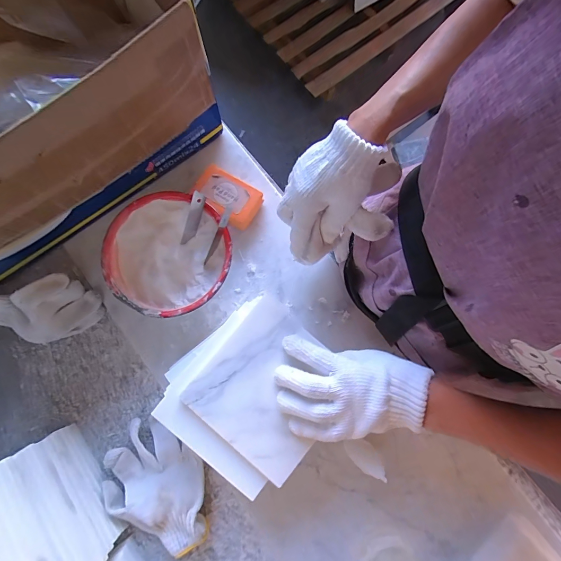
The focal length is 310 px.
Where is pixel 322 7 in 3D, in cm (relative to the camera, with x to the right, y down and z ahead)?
(16.4, -107.6, 122.3)

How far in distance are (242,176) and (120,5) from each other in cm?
28.1

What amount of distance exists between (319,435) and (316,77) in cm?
130.9

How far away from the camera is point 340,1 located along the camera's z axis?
1225mm

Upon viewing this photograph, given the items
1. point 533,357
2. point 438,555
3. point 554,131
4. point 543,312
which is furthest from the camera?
point 438,555

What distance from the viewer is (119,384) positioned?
440 millimetres

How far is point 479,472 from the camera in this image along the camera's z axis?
415mm

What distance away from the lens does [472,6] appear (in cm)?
29.4

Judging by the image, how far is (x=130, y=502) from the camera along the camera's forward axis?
1.286 feet

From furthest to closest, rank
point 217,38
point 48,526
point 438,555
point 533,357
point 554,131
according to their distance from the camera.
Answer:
point 217,38, point 438,555, point 48,526, point 533,357, point 554,131

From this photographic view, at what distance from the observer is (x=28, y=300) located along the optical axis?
0.386 meters

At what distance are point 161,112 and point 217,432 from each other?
1.245 ft

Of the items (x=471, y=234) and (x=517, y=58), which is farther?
(x=471, y=234)

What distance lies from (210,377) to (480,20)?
17.52 inches

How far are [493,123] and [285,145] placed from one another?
3.734 feet

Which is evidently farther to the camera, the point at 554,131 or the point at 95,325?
the point at 95,325

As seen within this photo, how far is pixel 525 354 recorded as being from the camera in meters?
0.208

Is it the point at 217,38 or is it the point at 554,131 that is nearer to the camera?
the point at 554,131

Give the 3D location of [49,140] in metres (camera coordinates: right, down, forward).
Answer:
(-0.221, -0.134, 0.298)

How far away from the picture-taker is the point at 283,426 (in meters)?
0.352

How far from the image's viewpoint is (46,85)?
0.398 m

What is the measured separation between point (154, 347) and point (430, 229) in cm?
38.1

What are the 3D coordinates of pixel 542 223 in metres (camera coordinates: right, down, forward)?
(0.134, -0.029, 0.159)
